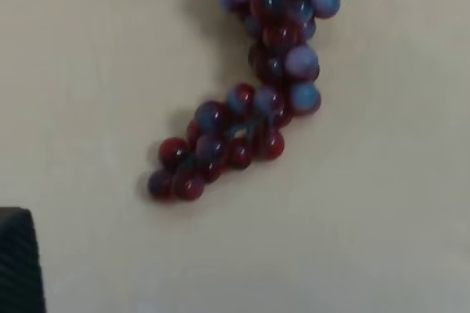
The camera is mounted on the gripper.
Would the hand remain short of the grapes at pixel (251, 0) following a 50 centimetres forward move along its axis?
Nope.
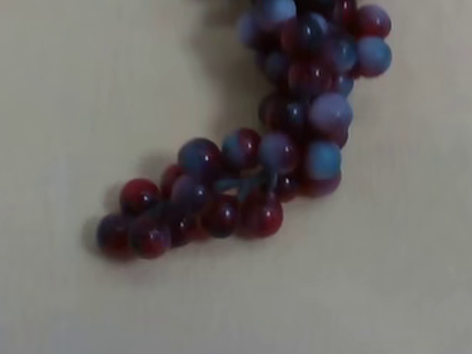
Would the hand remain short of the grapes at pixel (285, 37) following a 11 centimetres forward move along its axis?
Yep.
